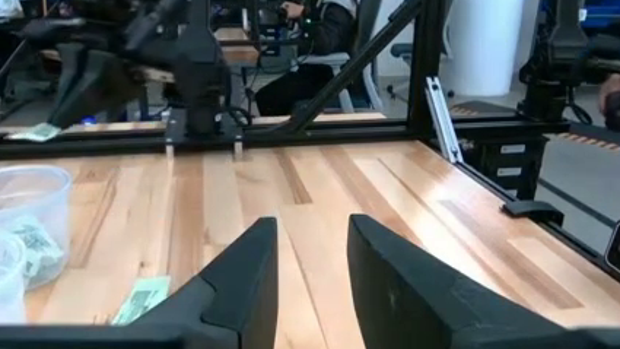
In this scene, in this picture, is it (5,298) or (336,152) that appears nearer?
(5,298)

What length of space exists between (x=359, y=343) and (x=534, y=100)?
0.661 meters

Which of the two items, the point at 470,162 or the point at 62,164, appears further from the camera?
the point at 470,162

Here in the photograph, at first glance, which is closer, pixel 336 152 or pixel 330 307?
pixel 330 307

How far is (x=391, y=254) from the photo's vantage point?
0.085 metres

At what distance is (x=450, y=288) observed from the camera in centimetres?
7.3

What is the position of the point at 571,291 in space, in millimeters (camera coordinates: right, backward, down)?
(219, -418, 98)

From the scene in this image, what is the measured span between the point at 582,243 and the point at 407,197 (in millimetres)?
184

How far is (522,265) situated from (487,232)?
6.0 centimetres

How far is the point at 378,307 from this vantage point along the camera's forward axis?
0.085m

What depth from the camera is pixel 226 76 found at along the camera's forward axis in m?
0.696

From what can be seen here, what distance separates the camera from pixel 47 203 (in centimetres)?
37.4

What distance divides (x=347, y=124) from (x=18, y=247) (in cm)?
58.9

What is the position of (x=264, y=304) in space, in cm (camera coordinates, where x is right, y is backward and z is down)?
(-0.7, -7.3, 2.0)

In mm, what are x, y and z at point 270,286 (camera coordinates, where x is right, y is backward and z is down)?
(-7, -80, 19)

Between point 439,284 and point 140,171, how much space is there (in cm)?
61.9

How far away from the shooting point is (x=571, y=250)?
478 mm

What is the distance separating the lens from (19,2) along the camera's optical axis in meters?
3.249

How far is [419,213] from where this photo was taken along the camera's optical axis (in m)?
0.543

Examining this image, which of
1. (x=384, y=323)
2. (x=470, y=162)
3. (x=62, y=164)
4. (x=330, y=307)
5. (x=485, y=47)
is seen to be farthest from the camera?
(x=485, y=47)

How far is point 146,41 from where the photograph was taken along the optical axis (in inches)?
15.91

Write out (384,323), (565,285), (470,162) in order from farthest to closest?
(470,162) > (565,285) > (384,323)

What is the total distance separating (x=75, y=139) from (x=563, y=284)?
686mm
